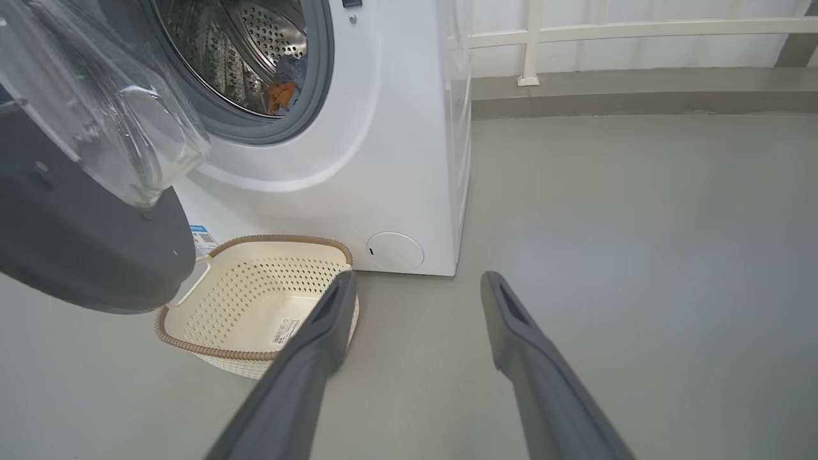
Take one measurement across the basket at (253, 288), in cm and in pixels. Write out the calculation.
Physical size ≈ 23.3 cm
Opposite edges: (198, 355), (297, 236)
Size in the image = √((297 - 198)² + (355 - 236)²) = 155 px
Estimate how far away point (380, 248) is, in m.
0.567
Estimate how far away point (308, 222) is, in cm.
55.5
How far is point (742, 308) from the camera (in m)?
0.459
